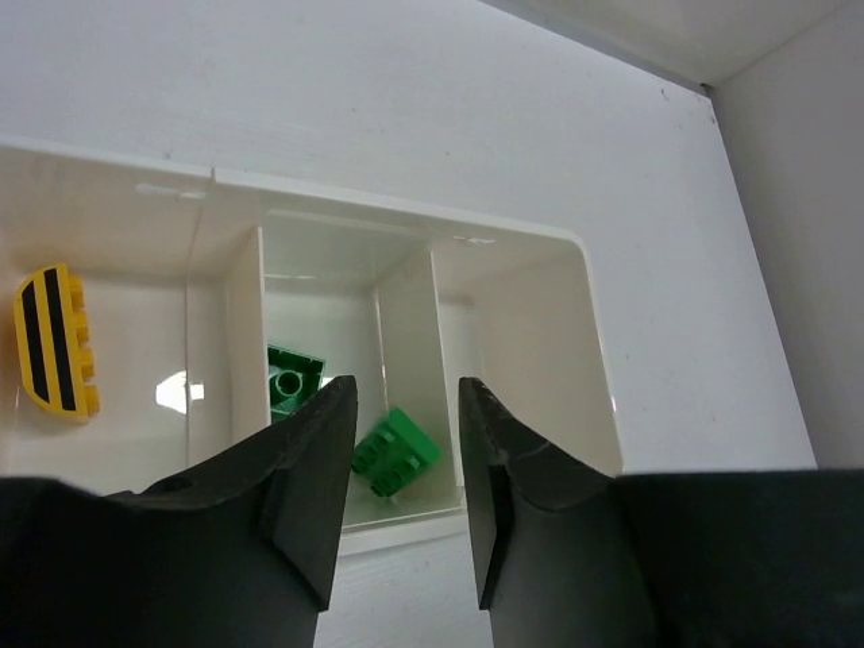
**If the picture were mirrored top-to-bottom, would the green lego @ column 397, row 451 then sit nearer the top edge than the yellow lego @ column 51, row 330?
A) no
B) yes**
B

**With y measured upward from the image's bottom edge, which of the yellow lego @ column 51, row 330 or the green lego @ column 397, row 451 comes first when sorting by y ascending?
A) the yellow lego
B) the green lego**
B

**Is the list [the yellow lego @ column 51, row 330, the green lego @ column 397, row 451] already sorted by image x from largest to smallest, with x growing rightward?
A) no
B) yes**
A

**Rotate the picture so its right edge becomes the top. Is the yellow lego @ column 51, row 330 now above or below the green lego @ column 397, row 451?
A) below
B) above**
A

